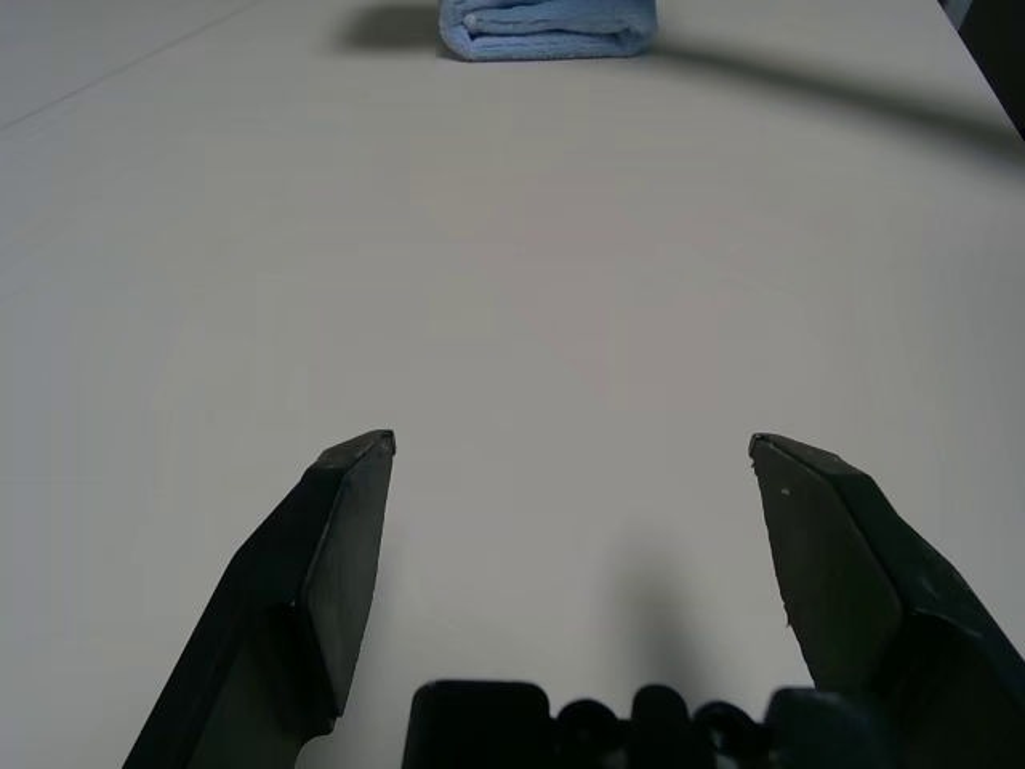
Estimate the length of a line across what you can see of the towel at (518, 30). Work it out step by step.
True size ≈ 15.3 cm
Opposite edges: (441, 30), (654, 30)
Size in pixels = 654 − 441 = 213 px
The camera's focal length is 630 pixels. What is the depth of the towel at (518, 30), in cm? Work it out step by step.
Distance from the camera = focal length × true size ÷ size in pixels = 630 × 15.3 ÷ 213 = 45.3 cm
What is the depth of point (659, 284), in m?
0.26
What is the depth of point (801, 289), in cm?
25.5
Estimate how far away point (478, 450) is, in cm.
19.6
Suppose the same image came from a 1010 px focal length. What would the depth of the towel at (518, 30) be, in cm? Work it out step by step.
Distance from the camera = focal length × true size ÷ size in pixels = 1010 × 15.3 ÷ 213 = 72.5 cm
